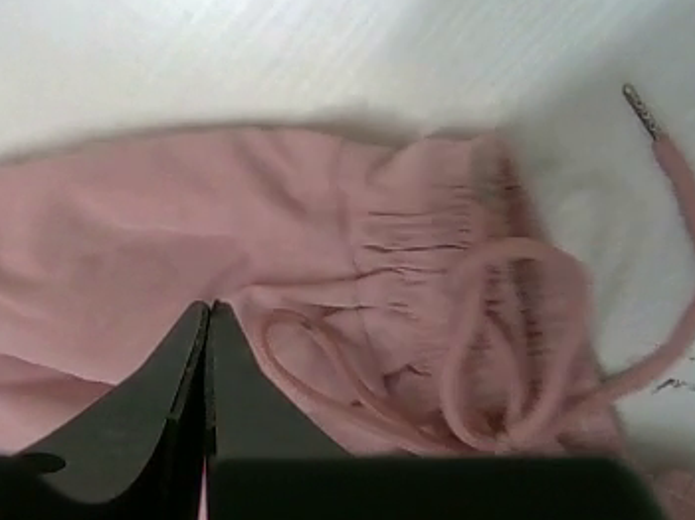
How far from the camera would you say the surface at (682,58) is, in centimetres? Round it. 22
I want to know how far the surface at (234,153) is from the surface at (90,424). Measure in centimetres. Round it. 18
How far away from the viewer does the surface at (82,176) sit, in centimetres? Round it. 27
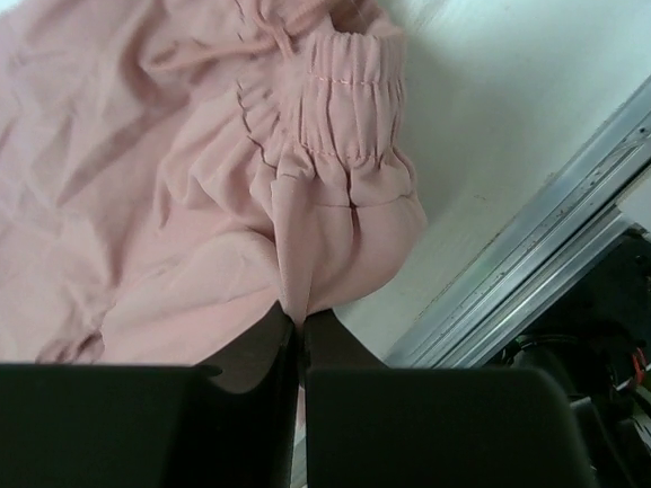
How far from the camera would you say the surface at (339,238) is, in centimetres? Round it. 15
I want to know how far the surface at (23,399) is from the surface at (339,238). Measure in centimetres. Round it. 12
How far away from the viewer does the surface at (23,399) sit, in centimetres? Round it. 3
